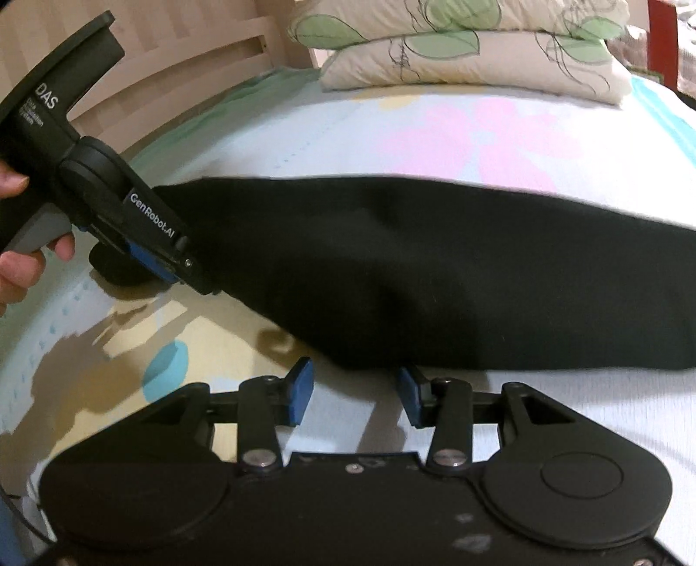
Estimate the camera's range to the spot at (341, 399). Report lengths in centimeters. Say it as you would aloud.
Fifteen centimetres
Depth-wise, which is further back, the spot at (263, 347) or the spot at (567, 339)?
The spot at (263, 347)
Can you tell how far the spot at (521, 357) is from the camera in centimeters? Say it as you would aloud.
Fourteen centimetres
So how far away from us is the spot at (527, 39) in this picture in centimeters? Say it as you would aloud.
Thirty-seven centimetres
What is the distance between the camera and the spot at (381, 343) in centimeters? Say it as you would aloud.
Sixteen centimetres
